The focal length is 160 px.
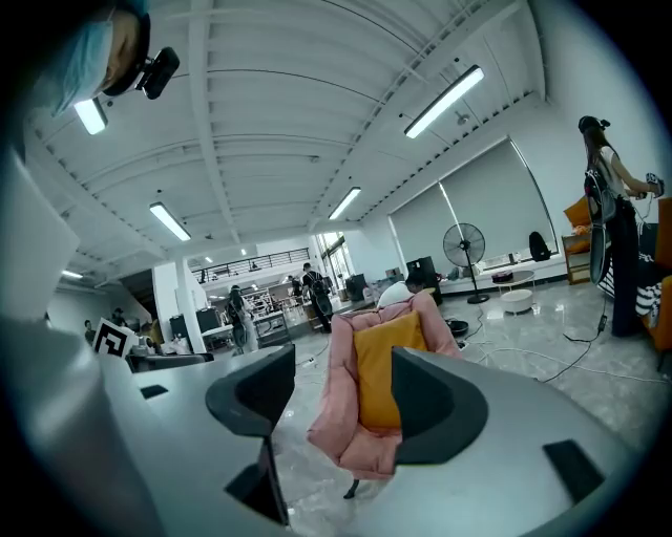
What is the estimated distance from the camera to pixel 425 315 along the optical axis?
75.8cm

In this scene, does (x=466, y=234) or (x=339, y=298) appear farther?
(x=339, y=298)

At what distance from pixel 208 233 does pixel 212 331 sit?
2274mm

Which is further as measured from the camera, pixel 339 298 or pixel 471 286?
pixel 339 298

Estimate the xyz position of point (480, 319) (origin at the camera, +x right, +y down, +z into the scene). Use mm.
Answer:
(2000, 703, 1729)

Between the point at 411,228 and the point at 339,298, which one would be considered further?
the point at 339,298

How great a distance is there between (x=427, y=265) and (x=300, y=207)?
302.2cm

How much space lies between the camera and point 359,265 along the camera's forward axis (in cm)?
599.8

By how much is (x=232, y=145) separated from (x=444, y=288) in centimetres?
463.9

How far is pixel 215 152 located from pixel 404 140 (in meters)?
2.723

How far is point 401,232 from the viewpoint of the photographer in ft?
13.936

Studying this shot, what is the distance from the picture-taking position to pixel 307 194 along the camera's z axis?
2.991 m

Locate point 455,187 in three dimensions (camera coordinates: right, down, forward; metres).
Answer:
(2.497, -1.769, 2.702)

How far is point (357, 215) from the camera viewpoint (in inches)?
192.38

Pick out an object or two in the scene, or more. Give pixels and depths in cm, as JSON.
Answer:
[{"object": "pillow", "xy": [380, 362], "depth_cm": 66.7}]

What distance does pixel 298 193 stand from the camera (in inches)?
112.56

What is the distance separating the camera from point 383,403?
536 millimetres

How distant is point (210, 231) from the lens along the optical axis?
2.915 metres
